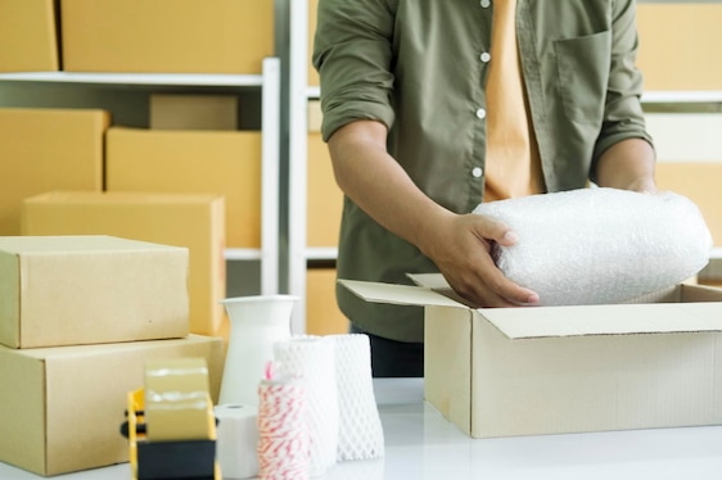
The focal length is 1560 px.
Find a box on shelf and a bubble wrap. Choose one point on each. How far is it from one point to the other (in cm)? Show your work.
Box on shelf: at (152, 227), depth ≈ 314.0 cm
Bubble wrap: at (600, 244), depth ≈ 185.2 cm
Gap in the image plane ≈ 74.2 cm
Depth gap = 314.0 - 185.2 = 128.8 cm
Distance = √(gap in the image plane² + depth gap²) = √(74.2² + 128.8²) = 148.6 cm
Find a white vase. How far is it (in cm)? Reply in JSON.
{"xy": [252, 343], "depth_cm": 167.7}
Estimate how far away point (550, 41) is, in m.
2.343
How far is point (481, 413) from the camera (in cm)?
174.3
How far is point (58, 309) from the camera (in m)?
1.643
